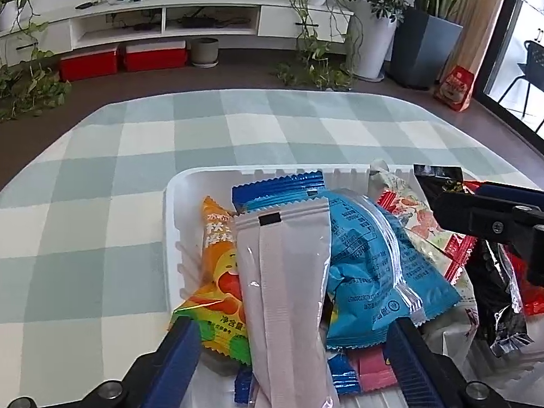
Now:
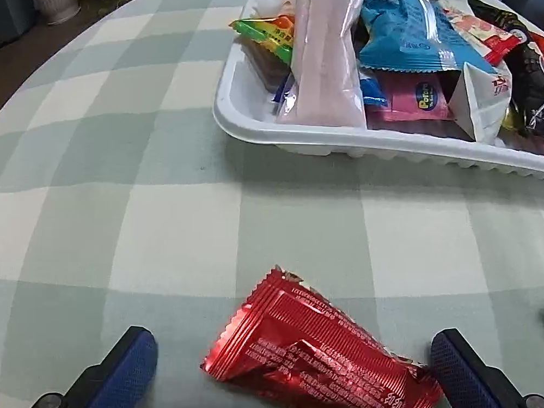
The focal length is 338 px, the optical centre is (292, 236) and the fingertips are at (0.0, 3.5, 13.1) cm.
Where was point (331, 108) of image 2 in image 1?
out of view
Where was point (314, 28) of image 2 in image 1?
[275, 327]
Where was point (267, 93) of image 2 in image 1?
[223, 382]
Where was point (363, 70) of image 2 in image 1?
[330, 351]
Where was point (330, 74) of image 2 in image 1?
[307, 395]
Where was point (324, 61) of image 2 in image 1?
[297, 379]
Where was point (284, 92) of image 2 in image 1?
[247, 391]
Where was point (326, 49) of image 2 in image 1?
[296, 362]
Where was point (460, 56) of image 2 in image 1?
[427, 295]
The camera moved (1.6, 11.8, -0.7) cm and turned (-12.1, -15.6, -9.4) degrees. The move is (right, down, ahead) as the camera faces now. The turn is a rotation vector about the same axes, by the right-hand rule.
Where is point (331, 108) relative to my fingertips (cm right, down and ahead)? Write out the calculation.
Same point in image 1: out of view, so can't triangulate
Depth ≈ 14.8 cm
Right of the camera ≈ 1.8 cm
Down from the camera ≈ -5.9 cm
Offset = (right, down, depth) - fingertips = (1.8, -5.9, 14.8) - (0.0, 3.5, 13.1) = (1.8, -9.4, 1.7) cm
Between the fingers? no
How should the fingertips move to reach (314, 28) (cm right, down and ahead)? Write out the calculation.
Same point in image 1: (275, 327)
Lens distortion: too large to triangulate
Depth ≈ 15.3 cm
Right of the camera ≈ 1.1 cm
Down from the camera ≈ -11.0 cm
Offset = (right, down, depth) - fingertips = (1.1, -11.0, 15.3) - (0.0, 3.5, 13.1) = (1.1, -14.5, 2.2) cm
Between the fingers? no
